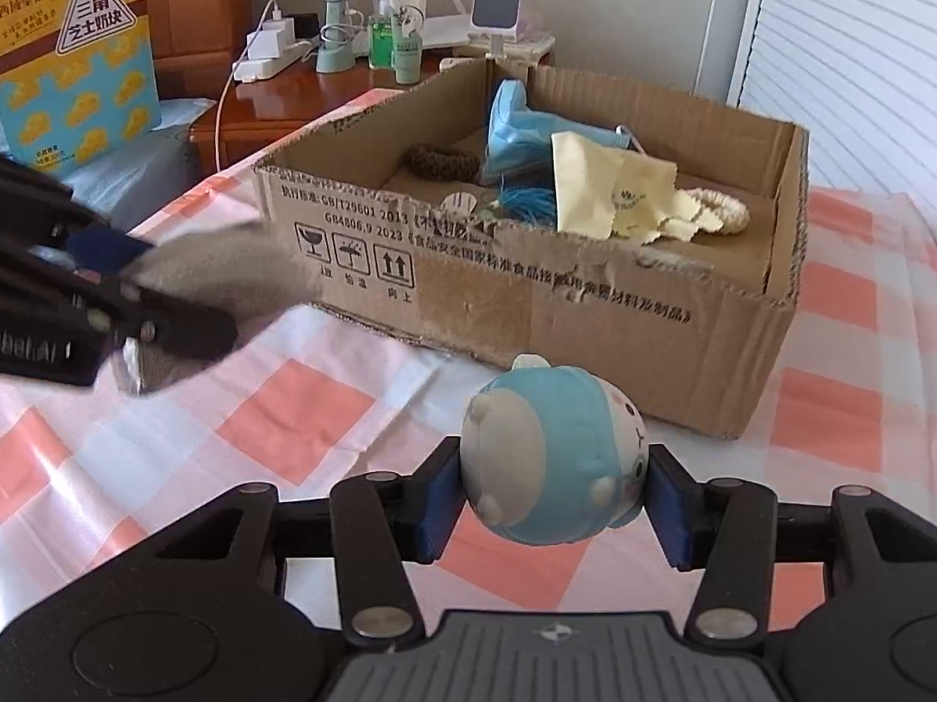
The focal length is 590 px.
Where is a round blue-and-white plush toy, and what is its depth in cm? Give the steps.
Position in the image: (556, 451)
Endpoints: (462, 439), (646, 467)
Span in the image = √((646 - 462)² + (467 - 439)²) = 186 px
Real span ≈ 4.0 cm
Depth = focal length · real span / span in the image = 590 · 4.0 / 186 = 12.7 cm
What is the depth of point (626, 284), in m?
0.211
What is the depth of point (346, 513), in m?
0.083
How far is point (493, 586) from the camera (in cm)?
18.9
